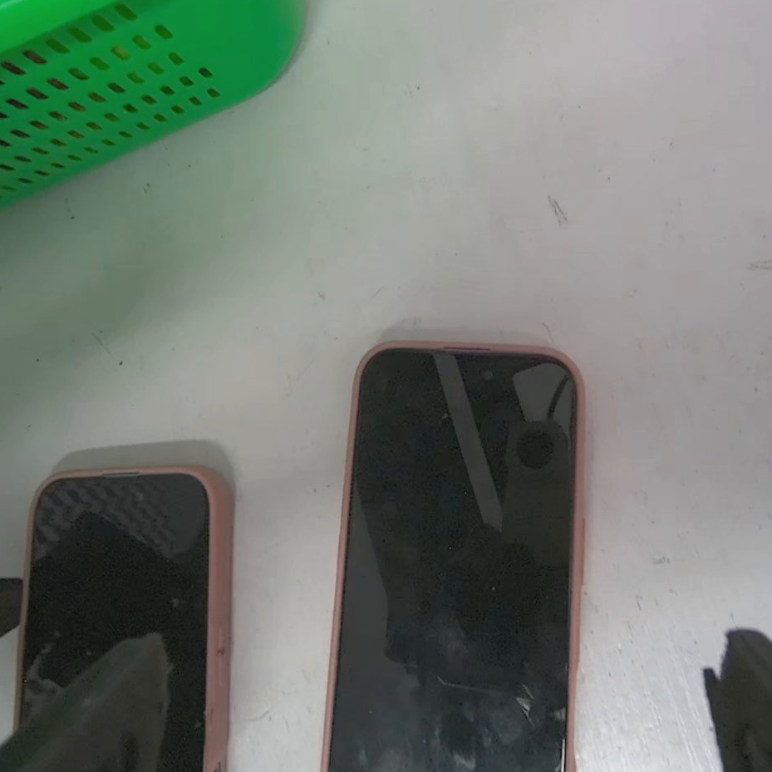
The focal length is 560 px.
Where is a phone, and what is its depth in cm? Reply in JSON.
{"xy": [447, 734], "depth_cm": 16.1}
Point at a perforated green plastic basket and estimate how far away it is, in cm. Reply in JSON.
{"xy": [136, 27], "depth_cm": 16.2}
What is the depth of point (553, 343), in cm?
18.2
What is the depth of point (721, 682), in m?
0.091
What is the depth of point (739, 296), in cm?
17.5
